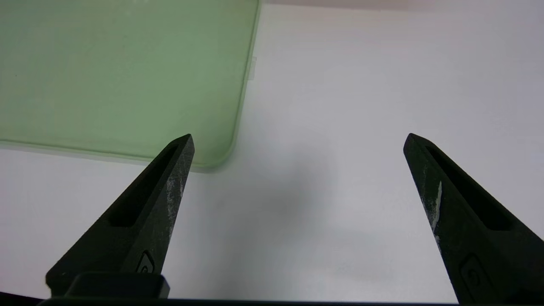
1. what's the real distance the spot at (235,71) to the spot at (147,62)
10.9 cm.
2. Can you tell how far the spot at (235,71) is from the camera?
31.4 cm.
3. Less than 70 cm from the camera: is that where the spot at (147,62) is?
Yes.
